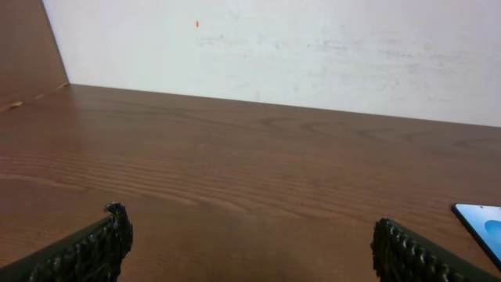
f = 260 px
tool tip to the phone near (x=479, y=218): 375 millimetres
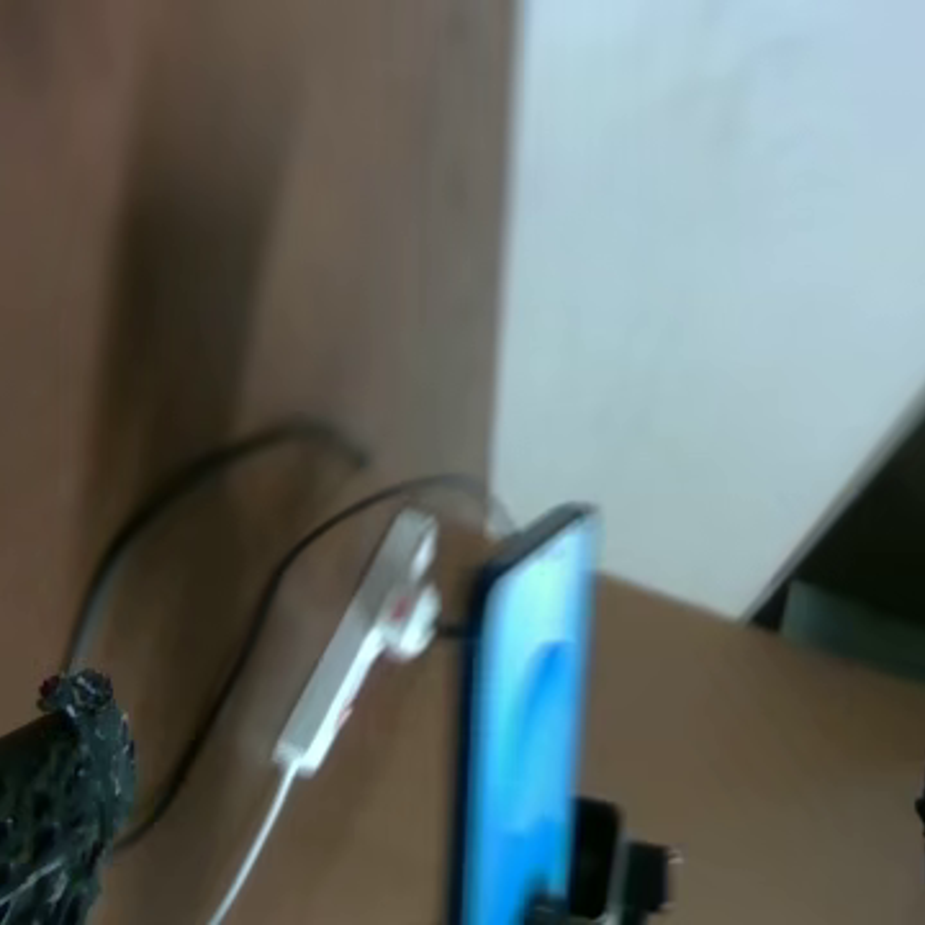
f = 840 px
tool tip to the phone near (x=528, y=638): 90 millimetres
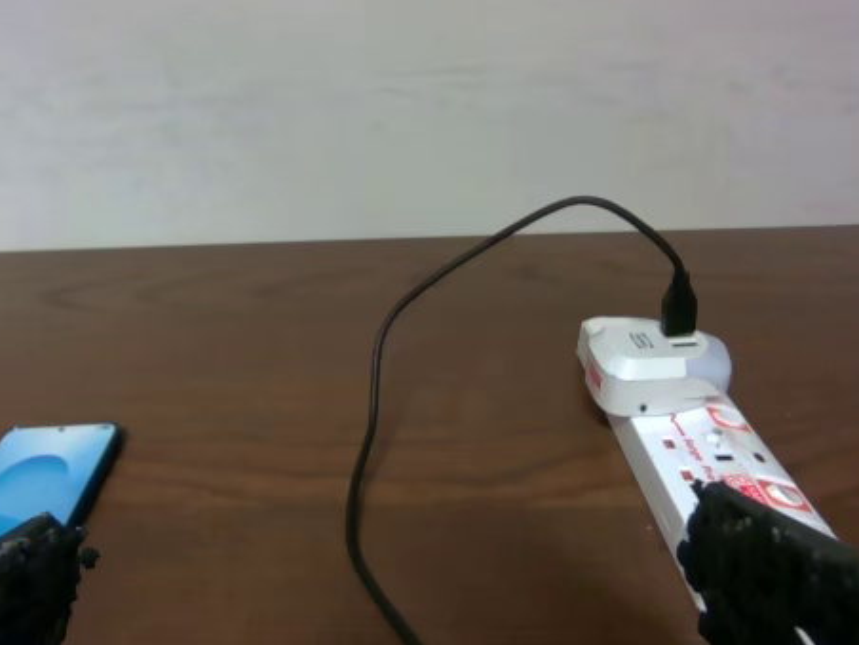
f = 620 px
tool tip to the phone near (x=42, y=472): 306 millimetres
